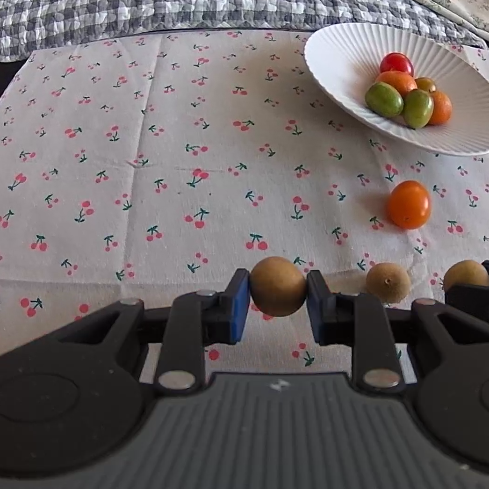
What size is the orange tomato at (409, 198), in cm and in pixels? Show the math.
True size ≈ 3.5 cm
Edges: (409, 180), (409, 230)
Size in the image = 230 - 180 = 50 px
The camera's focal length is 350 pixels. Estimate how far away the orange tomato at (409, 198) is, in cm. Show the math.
Depth = focal length · true size / size in the image = 350 · 3.5 / 50 = 24.5 cm
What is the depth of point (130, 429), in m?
0.044
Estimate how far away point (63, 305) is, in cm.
17.8
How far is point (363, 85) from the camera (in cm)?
32.9
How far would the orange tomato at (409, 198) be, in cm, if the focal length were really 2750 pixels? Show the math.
Depth = focal length · true size / size in the image = 2750 · 3.5 / 50 = 192.5 cm
